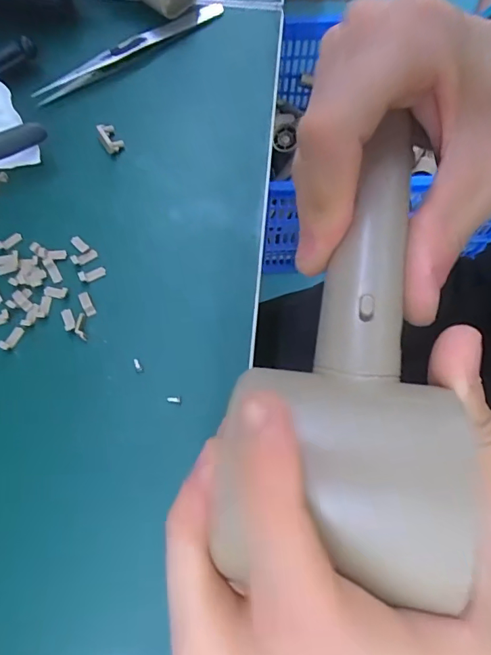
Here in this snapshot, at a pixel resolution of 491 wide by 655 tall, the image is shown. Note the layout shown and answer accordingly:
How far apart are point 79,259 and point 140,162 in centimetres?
6.6

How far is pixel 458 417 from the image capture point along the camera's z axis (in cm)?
11.5

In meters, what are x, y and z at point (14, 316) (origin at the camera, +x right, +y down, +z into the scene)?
(-0.107, -0.005, 0.210)

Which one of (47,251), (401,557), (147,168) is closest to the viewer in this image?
(401,557)

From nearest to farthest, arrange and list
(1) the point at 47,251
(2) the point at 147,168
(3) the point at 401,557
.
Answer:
(3) the point at 401,557
(1) the point at 47,251
(2) the point at 147,168

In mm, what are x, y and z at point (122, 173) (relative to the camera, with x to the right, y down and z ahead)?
(-66, -83, 244)

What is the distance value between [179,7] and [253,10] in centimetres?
4.7

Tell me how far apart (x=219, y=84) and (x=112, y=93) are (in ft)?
0.207

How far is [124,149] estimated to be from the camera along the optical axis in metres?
0.247

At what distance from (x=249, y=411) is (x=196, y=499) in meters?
0.029

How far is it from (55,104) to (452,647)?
0.953 feet

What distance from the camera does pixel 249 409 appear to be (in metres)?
0.097

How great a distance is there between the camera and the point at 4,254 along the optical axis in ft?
0.731

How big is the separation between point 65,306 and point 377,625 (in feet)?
0.590

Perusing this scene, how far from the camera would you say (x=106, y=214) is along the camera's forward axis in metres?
0.234

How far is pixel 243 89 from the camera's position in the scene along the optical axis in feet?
0.892

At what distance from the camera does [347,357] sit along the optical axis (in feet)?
0.404

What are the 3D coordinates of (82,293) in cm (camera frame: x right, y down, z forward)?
(-7.8, -1.6, 21.6)

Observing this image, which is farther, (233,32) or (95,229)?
(233,32)

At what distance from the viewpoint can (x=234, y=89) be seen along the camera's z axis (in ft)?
0.887

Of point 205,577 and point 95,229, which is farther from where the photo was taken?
point 95,229

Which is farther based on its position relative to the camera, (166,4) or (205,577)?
(166,4)

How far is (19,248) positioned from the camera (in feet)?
0.738
